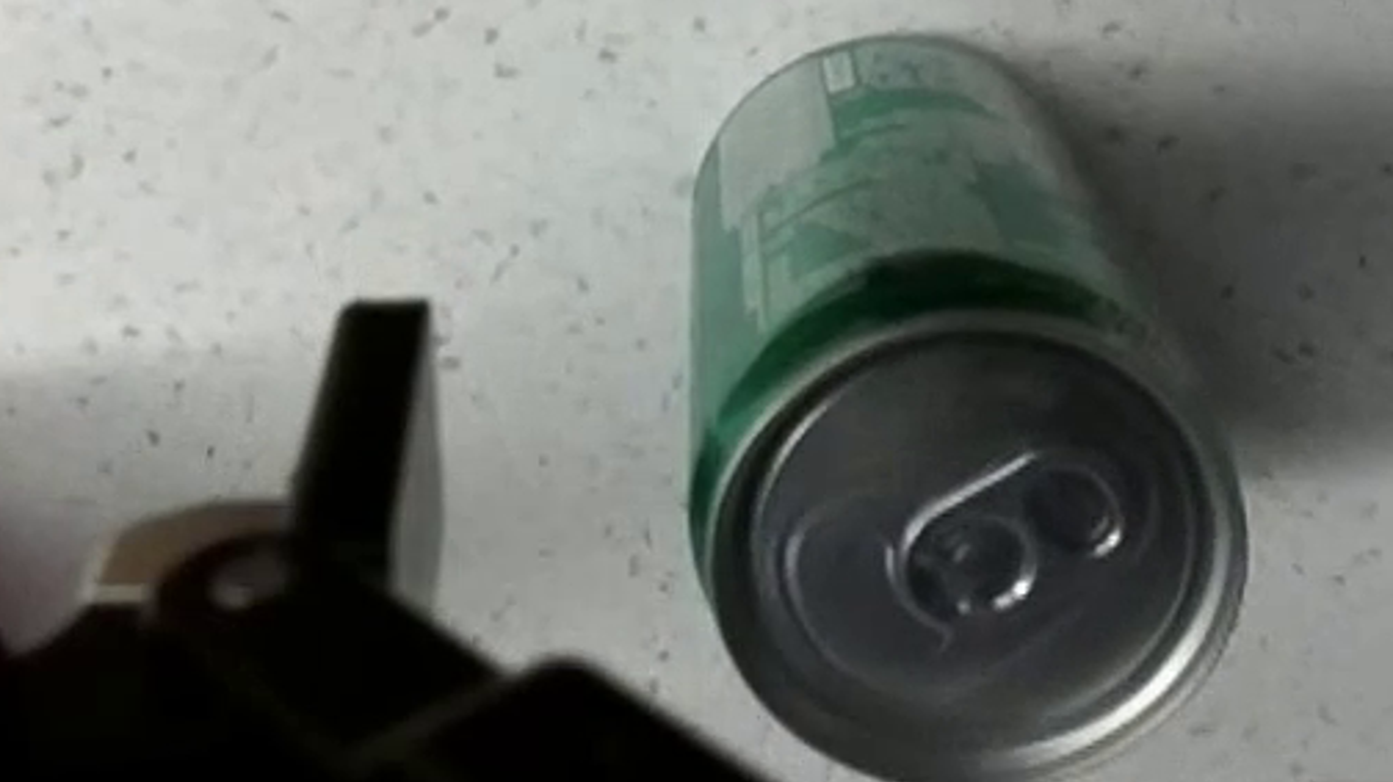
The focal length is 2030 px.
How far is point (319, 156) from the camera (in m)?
0.300
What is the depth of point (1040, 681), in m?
0.203
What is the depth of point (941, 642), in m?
0.202
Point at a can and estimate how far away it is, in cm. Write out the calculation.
Position in the image: (971, 518)
Edges: (691, 528), (1158, 312)
Span in the image = √((1158 − 691)² + (528 − 312)²) = 515 px
Actual span ≈ 5.2 cm
Distance = focal length × actual span / span in the image = 2030 × 5.2 / 515 = 20.5 cm
